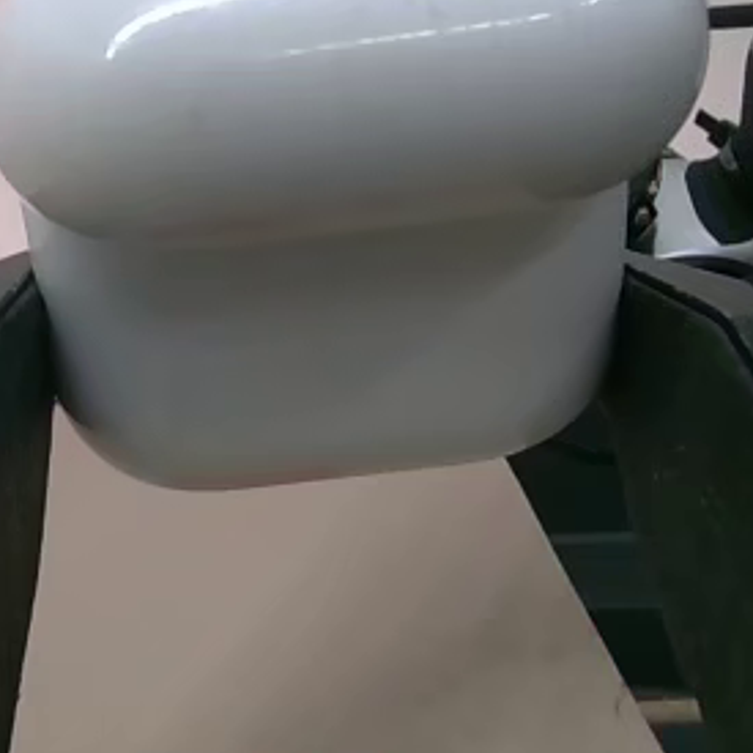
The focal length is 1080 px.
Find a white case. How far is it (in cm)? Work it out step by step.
Location: (335, 209)
Endpoints: (29, 234), (639, 170)
Apparent span = sqrt((639 - 29)**2 + (234 - 170)**2) = 613 px
Physical span ~ 4.5 cm
Depth = focal length * physical span / apparent span = 1080 * 4.5 / 613 = 7.9 cm
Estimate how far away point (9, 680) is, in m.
0.077
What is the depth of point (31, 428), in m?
0.087
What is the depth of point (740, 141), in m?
0.335
